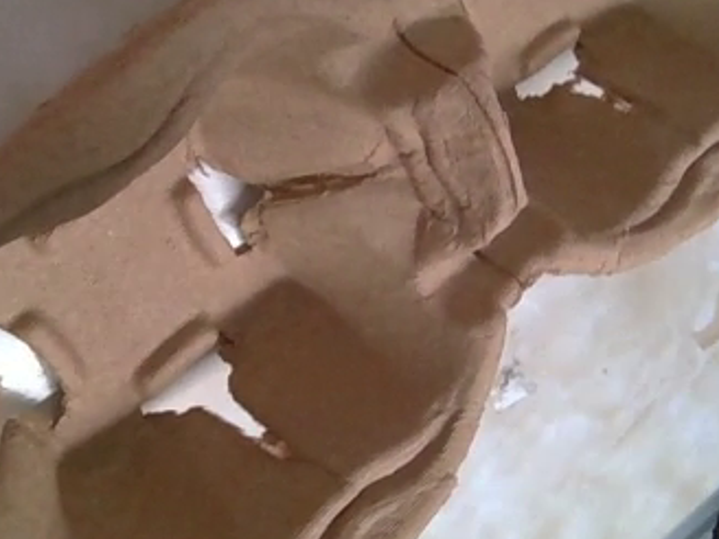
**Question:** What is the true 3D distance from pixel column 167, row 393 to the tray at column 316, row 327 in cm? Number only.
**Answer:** 3.3

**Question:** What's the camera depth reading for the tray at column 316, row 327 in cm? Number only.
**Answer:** 16.6

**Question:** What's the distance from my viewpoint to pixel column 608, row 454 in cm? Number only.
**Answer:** 28.2

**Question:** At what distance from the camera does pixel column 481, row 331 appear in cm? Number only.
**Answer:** 15.7

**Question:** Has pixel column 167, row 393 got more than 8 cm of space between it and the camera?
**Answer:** yes

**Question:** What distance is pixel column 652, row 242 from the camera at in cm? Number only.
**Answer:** 17.7

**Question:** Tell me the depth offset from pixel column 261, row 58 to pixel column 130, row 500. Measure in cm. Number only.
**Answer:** 2.5

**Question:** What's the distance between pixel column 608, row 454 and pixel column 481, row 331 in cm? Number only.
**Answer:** 14.4

